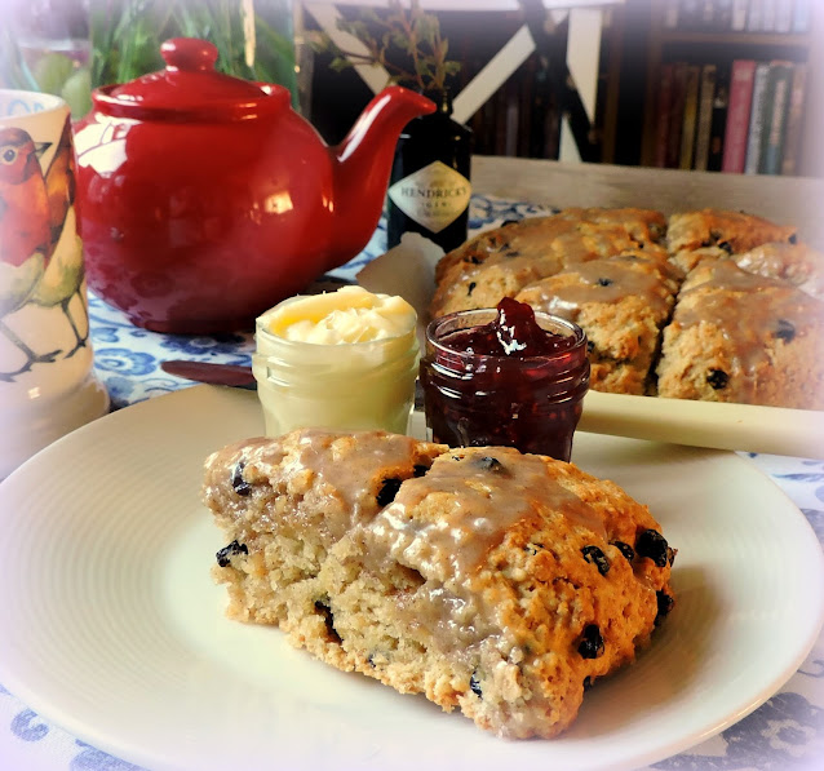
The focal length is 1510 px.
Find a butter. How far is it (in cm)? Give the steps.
Position in the image: (337, 362)
Edges: (255, 373), (417, 351)
Size in the image = sqrt((417 - 255)**2 + (373 - 351)**2) = 163 px
Physical size ~ 5.2 cm
Depth = focal length * physical size / size in the image = 1510 * 5.2 / 163 = 48.2 cm
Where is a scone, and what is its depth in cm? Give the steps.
Position in the image: (441, 566)
Edges: (208, 504), (661, 620)
Size in the image = sqrt((661 - 208)**2 + (620 - 504)**2) = 468 px
Physical size ~ 12.1 cm
Depth = focal length * physical size / size in the image = 1510 * 12.1 / 468 = 39.0 cm
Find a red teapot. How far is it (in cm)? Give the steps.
Position in the image: (222, 193)
Edges: (80, 218), (434, 107)
Size in the image = sqrt((434 - 80)**2 + (218 - 107)**2) = 371 px
Physical size ~ 13.9 cm
Depth = focal length * physical size / size in the image = 1510 * 13.9 / 371 = 56.6 cm
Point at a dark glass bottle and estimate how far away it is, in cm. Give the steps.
Position in the image: (432, 178)
Edges: (425, 235), (441, 91)
Size in the image = sqrt((441 - 425)**2 + (235 - 91)**2) = 145 px
Physical size ~ 6.3 cm
Depth = focal length * physical size / size in the image = 1510 * 6.3 / 145 = 65.6 cm
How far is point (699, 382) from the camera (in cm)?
52.3
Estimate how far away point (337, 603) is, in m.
0.40
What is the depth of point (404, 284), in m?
0.62
